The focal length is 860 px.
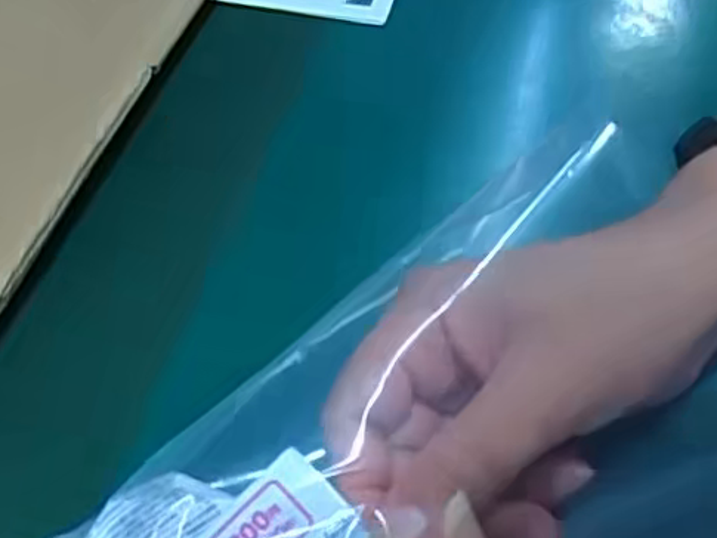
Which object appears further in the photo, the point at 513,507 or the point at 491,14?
the point at 491,14

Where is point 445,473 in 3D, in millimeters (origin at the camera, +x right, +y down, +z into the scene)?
(22, 51, 220)

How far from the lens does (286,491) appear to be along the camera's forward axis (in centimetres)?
23.3

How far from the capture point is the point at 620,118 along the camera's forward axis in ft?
4.28

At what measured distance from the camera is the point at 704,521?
0.28 meters

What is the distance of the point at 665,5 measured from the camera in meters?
1.17

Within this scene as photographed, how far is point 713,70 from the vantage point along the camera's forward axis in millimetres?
1297

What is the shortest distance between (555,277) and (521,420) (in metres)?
0.04

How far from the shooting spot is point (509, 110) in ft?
4.53

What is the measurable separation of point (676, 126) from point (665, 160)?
56 millimetres

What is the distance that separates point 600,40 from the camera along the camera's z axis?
1209mm

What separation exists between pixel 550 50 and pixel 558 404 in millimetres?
1108

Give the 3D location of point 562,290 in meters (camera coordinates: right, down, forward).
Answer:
(0.055, 0.006, 0.231)

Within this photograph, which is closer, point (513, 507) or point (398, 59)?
point (513, 507)

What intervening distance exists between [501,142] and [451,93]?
0.17 metres

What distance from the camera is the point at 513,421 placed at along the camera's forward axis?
8.57 inches

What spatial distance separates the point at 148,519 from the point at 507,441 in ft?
0.34

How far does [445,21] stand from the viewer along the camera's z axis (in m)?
1.23

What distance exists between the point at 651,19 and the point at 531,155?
291 mm

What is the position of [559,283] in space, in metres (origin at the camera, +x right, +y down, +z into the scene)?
(0.054, 0.004, 0.232)
